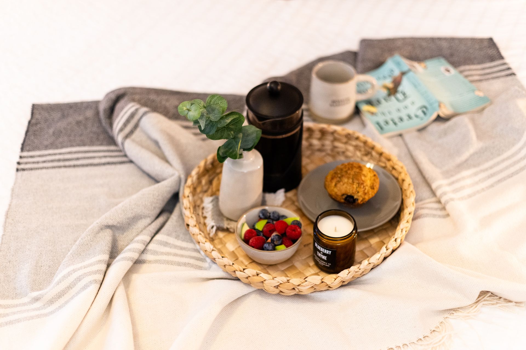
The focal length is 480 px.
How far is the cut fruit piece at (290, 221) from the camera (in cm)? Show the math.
Endpoints: (285, 222), (299, 217)
True size: about 2.4 cm
Apparent size = sqrt((299 - 285)^2 + (222 - 217)^2) = 15 px
Distance = focal length * true size / apparent size = 480 * 2.4 / 15 = 76.8 cm
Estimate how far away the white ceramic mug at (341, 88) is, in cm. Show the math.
Endpoints: (309, 89), (377, 89)
True size: about 15.4 cm
Apparent size = 377 - 309 = 68 px
Distance = focal length * true size / apparent size = 480 * 15.4 / 68 = 108.7 cm
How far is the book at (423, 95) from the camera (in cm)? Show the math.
Endpoints: (362, 117), (471, 83)
True size: about 27.1 cm
Apparent size = sqrt((471 - 362)^2 + (117 - 83)^2) = 114 px
Distance = focal length * true size / apparent size = 480 * 27.1 / 114 = 114.1 cm
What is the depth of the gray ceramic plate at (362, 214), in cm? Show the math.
Endpoints: (300, 183), (400, 206)
True size: about 19.1 cm
Apparent size = sqrt((400 - 300)^2 + (206 - 183)^2) = 103 px
Distance = focal length * true size / apparent size = 480 * 19.1 / 103 = 89.0 cm
